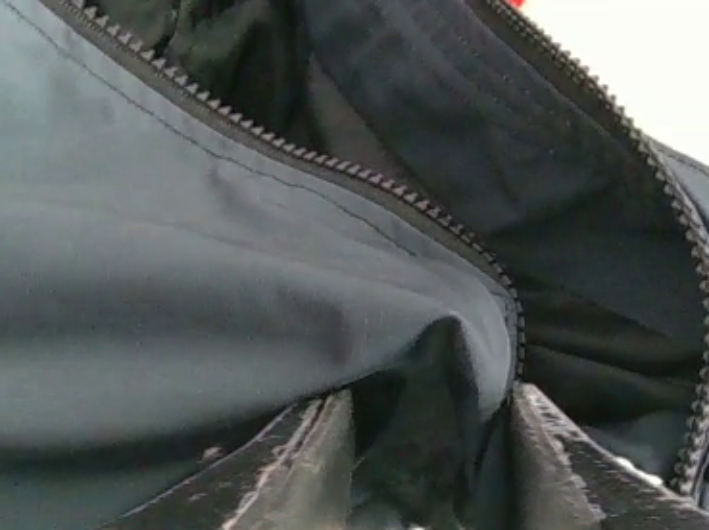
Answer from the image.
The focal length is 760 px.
Input: For an observer opposite the camera and looking at it, does the long dark zipper located at (116,43) appear to the right of the zipper teeth located at (688,465)?
(A) no
(B) yes
Output: (B)
Input: Using only one horizontal arrow key, which one, right or left, walks a crosshair from the zipper teeth located at (688,465) onto the long dark zipper located at (116,43)?
(A) right
(B) left
Output: (B)
